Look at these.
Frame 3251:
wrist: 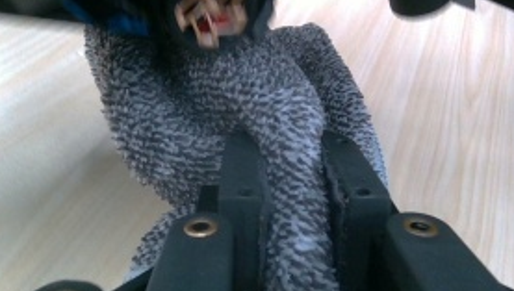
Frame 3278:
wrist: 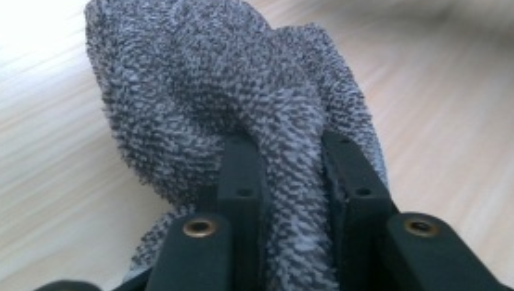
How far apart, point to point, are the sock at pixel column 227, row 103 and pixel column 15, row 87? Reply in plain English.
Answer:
About 14.4 cm.
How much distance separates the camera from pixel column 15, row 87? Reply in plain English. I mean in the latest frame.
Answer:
Pixel column 15, row 87 sits about 18.5 cm away.
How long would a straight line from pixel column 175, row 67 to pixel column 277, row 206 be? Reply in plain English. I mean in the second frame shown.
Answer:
Around 4.4 cm.
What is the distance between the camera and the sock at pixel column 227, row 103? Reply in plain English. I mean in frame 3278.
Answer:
The depth is 8.9 cm.
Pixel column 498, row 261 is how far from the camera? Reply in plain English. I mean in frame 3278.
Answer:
Its depth is about 17.8 cm.
